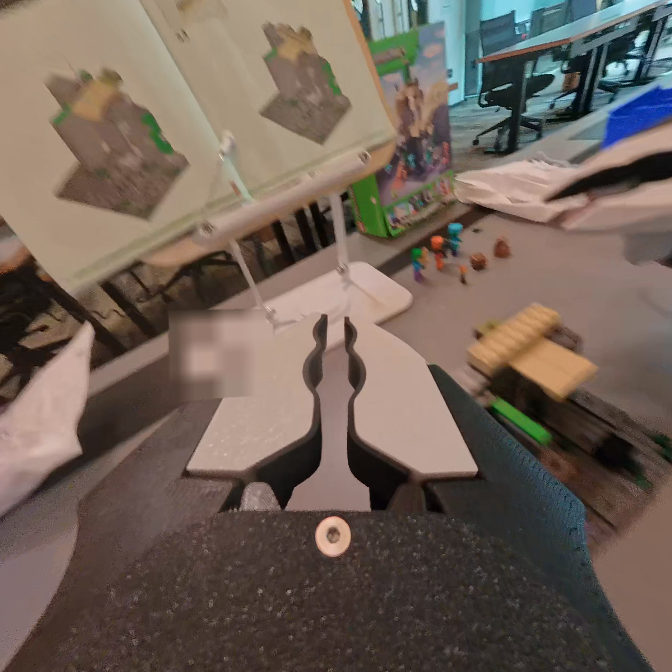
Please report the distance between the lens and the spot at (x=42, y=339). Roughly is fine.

222 centimetres

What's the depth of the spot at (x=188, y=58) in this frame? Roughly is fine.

26 centimetres

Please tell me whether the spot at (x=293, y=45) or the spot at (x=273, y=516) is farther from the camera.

the spot at (x=293, y=45)

